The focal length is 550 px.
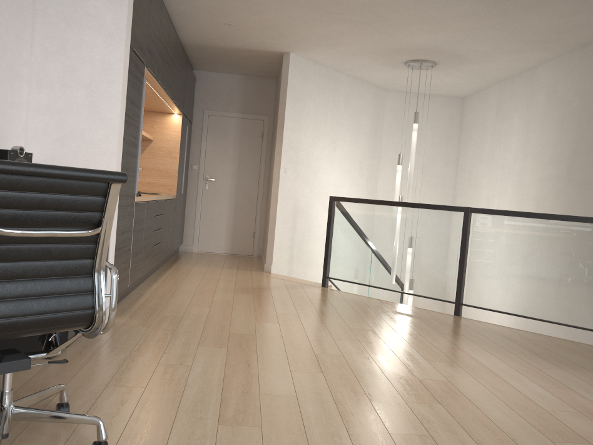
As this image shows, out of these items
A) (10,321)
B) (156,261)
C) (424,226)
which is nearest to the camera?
(10,321)

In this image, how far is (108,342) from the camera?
3.31 m

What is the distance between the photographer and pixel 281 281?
6.20 metres

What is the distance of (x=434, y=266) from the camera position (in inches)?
208

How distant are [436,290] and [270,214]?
7.95 ft

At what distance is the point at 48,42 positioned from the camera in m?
3.62

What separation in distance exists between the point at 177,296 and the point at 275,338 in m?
1.47

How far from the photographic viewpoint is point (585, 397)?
307 cm

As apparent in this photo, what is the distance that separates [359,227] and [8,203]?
447cm

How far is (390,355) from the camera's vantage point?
3577 mm

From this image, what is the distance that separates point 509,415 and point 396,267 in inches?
114

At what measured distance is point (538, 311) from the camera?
4.68 metres

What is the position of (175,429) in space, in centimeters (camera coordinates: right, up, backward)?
(-48, -82, -221)

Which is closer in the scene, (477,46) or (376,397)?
(376,397)

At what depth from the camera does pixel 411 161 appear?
662 cm

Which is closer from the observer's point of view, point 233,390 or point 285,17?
point 233,390

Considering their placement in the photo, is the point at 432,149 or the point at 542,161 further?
the point at 432,149

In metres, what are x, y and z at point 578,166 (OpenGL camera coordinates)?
(2.76, 0.55, -5.46)

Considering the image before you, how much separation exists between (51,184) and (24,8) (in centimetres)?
235

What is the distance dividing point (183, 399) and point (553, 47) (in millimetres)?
5128

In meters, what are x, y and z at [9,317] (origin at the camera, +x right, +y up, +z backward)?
(-0.89, -0.29, -1.71)

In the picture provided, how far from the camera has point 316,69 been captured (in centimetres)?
714

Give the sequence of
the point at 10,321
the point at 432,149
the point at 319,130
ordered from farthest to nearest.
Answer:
the point at 432,149 → the point at 319,130 → the point at 10,321
